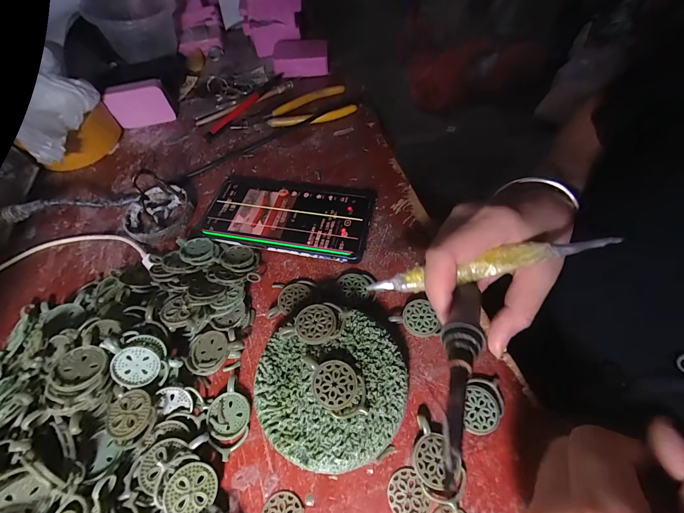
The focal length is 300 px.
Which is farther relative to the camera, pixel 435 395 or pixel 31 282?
pixel 31 282

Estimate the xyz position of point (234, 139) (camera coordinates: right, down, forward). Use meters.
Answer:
(-0.133, -0.144, 0.373)

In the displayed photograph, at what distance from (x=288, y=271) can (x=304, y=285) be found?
0.024 meters

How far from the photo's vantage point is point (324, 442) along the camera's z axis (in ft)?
0.604

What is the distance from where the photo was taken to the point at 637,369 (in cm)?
16.3

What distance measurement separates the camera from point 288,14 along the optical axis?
1.374ft

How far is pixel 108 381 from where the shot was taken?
20.1 centimetres

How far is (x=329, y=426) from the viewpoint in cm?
18.8

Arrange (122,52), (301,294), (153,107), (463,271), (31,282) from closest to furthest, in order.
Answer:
1. (463,271)
2. (301,294)
3. (31,282)
4. (153,107)
5. (122,52)

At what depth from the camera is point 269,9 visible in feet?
1.354

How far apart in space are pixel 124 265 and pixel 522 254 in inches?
13.29

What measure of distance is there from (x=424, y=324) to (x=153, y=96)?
413 millimetres

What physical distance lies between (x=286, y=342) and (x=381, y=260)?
0.362 ft

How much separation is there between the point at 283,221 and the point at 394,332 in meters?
0.144

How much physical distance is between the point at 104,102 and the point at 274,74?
0.707ft

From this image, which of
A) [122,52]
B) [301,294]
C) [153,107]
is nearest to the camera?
[301,294]

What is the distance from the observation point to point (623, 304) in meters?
0.203

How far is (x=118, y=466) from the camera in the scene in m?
0.187

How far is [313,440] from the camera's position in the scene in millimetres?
185

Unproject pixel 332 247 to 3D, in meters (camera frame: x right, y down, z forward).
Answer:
(-0.009, -0.008, 0.269)

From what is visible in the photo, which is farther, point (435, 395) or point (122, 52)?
point (122, 52)

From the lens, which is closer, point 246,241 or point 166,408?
point 166,408

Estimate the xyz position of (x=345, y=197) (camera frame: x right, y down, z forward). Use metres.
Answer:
(0.003, -0.058, 0.299)
